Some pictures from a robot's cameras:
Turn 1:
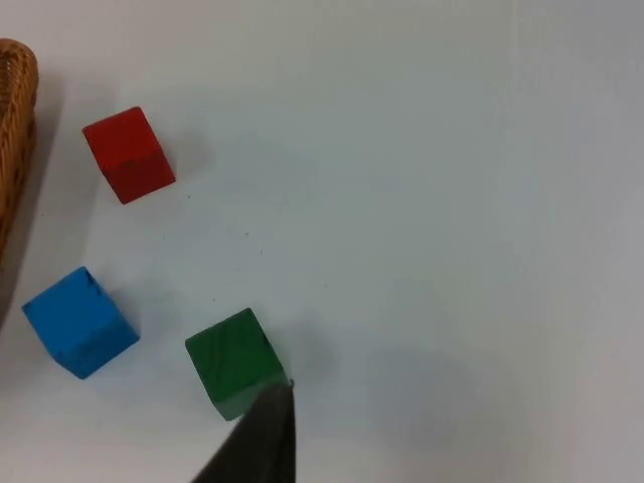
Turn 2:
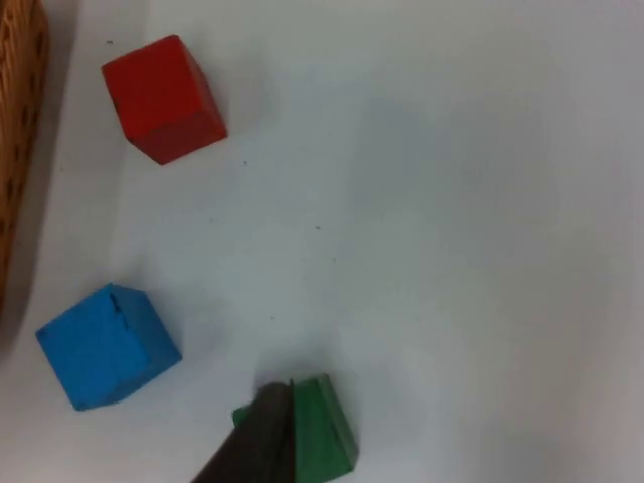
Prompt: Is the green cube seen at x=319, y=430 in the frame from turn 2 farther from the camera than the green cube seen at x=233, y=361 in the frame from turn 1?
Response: no

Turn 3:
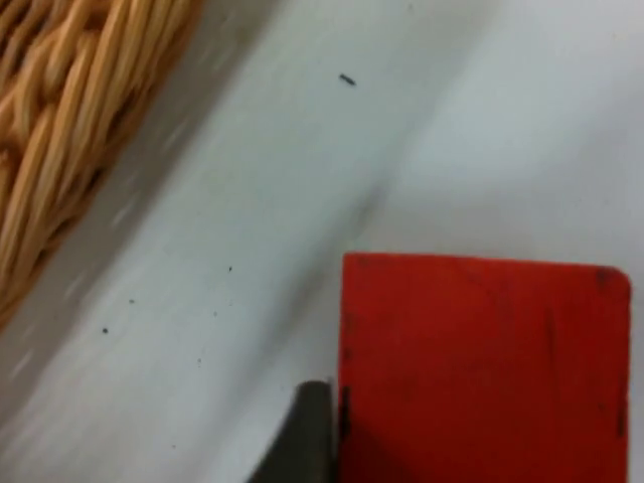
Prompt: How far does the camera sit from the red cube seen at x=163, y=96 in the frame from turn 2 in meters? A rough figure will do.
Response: 0.34

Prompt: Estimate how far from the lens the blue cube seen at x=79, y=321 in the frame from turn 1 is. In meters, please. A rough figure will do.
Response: 0.41

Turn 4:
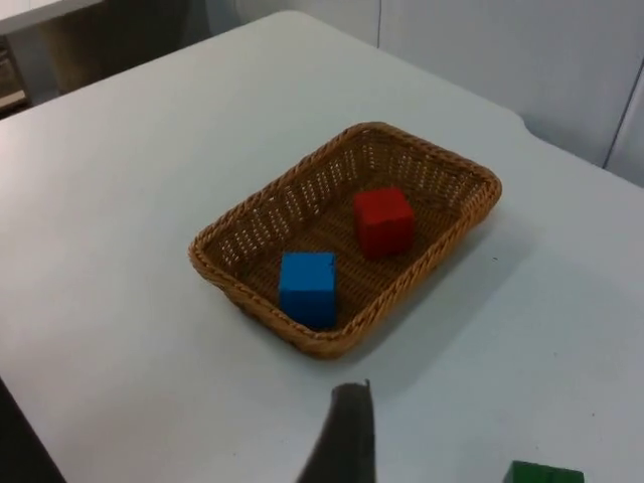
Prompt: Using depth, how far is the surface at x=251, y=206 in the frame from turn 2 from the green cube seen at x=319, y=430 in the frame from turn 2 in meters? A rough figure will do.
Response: 0.15

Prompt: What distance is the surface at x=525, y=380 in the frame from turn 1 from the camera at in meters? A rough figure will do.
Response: 0.42

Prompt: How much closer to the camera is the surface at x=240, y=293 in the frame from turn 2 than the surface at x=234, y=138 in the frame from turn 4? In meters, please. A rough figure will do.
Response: 0.43

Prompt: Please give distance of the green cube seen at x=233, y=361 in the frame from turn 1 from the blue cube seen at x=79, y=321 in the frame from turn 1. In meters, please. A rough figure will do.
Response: 0.11

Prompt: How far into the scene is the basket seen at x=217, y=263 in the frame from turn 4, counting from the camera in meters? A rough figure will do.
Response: 0.59

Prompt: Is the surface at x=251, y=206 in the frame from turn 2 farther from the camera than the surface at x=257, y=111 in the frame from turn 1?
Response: no

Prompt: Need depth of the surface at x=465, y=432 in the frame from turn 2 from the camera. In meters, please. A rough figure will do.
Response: 0.34

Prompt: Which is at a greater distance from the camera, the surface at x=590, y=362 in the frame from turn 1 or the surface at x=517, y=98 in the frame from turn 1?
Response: surface at x=517, y=98 in the frame from turn 1

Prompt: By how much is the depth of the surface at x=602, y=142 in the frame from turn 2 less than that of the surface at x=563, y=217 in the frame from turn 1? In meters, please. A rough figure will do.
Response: 0.12

